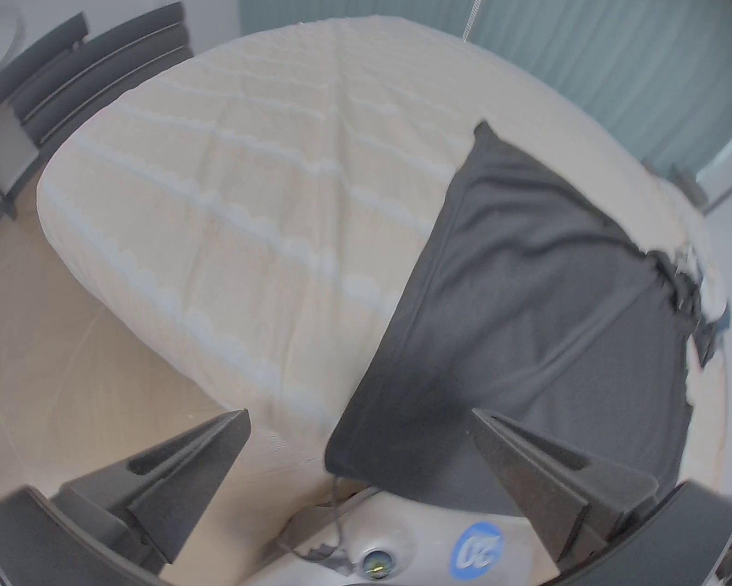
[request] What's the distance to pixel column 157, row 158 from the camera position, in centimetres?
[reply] 16.7cm or so.
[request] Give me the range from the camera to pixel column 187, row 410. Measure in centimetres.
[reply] It's roughly 43.9cm from the lens.
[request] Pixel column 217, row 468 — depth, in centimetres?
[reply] It's 6.3cm away.
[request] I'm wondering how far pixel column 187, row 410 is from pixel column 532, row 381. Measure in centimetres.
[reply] I'd say 64.9cm.
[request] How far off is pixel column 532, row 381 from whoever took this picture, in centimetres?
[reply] 15.1cm or so.
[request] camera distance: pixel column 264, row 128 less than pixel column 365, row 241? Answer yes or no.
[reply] No
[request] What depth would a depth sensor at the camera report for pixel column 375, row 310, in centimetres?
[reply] Close to 15.2cm.
